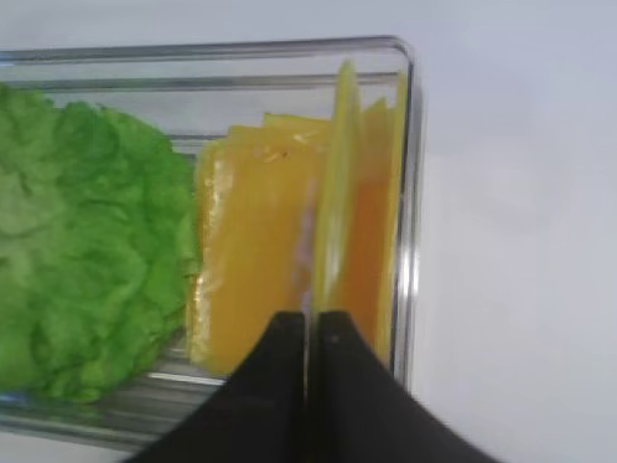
**Question:** Which one is deeper in the image, the point at (274, 3) or the point at (506, 185)?
A: the point at (274, 3)
B: the point at (506, 185)
**Answer:** A: the point at (274, 3)

**Question:** Estimate how far from the lens the point at (332, 323) is.
A: 6.4 centimetres
B: 11.2 centimetres
C: 3.6 centimetres
**Answer:** B: 11.2 centimetres

**Question:** how far the point at (413, 266) from the point at (506, 185)
A: 4.8 centimetres
B: 1.2 centimetres
C: 2.4 centimetres
**Answer:** A: 4.8 centimetres

**Question:** what is distance of the point at (413, 266) to the camera
A: 118.3 centimetres
B: 69.7 centimetres
C: 41.1 centimetres
D: 24.3 centimetres
**Answer:** D: 24.3 centimetres

**Question:** Any idea how far the point at (15, 57) is from the point at (274, 3)?
A: 7.8 centimetres
B: 13.8 centimetres
**Answer:** B: 13.8 centimetres

**Question:** How far away from the viewer does the point at (589, 374) sit?
A: 22.0 centimetres
B: 34.7 centimetres
**Answer:** A: 22.0 centimetres

